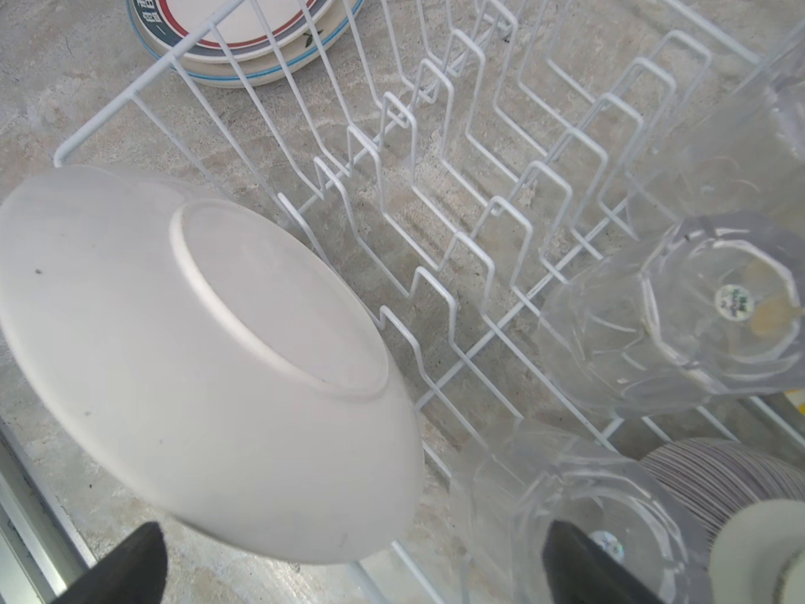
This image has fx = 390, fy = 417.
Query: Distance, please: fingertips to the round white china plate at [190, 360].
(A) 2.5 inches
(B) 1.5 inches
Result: (A)
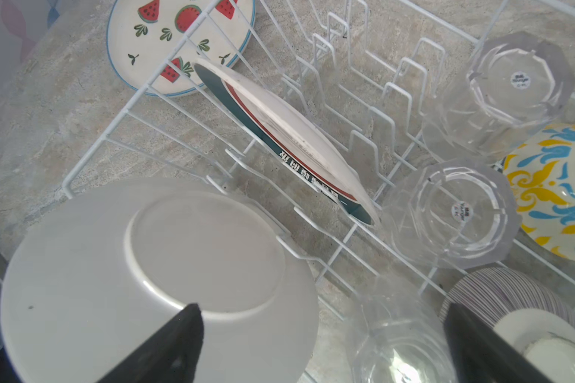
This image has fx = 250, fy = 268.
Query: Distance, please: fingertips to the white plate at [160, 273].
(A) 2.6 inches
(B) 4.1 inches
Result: (B)
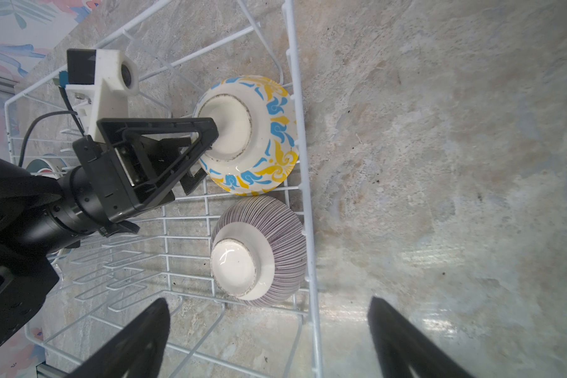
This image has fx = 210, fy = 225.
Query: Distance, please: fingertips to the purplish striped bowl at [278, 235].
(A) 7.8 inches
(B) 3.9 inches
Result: (B)
